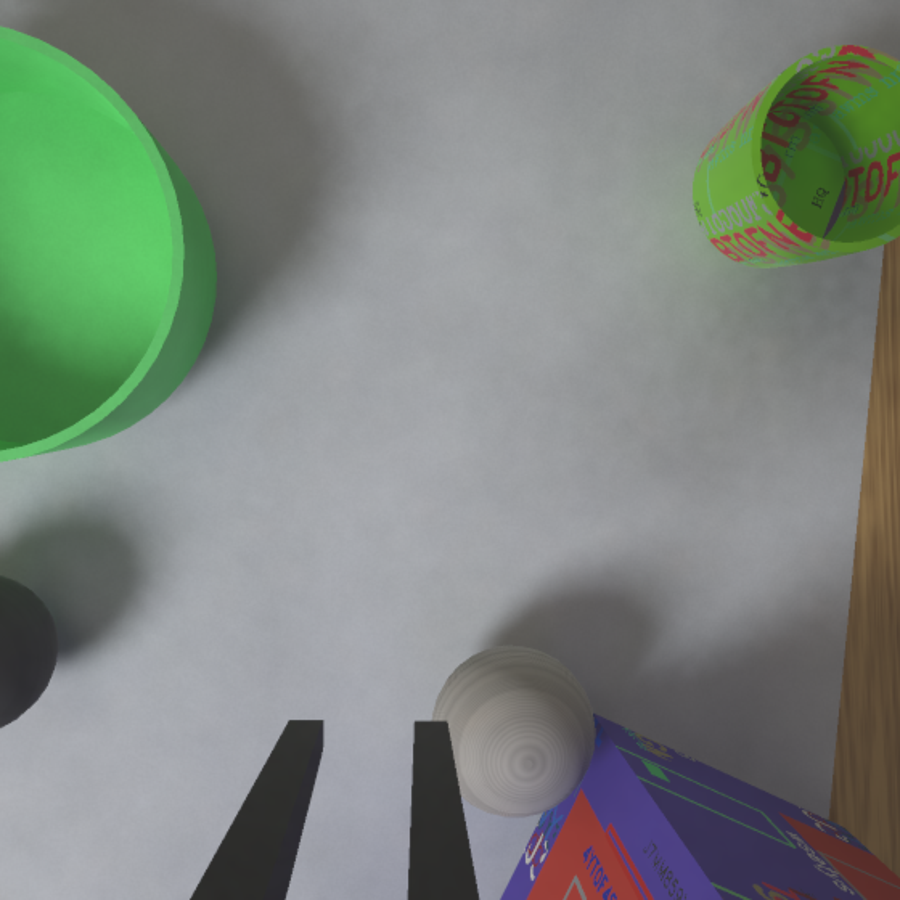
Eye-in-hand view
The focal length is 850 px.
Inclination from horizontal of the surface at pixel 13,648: 53°
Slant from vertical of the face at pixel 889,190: 2°
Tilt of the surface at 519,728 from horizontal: 23°
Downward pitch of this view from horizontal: 83°
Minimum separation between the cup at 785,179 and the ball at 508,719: 0.119 m
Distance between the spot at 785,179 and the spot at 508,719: 0.163 m
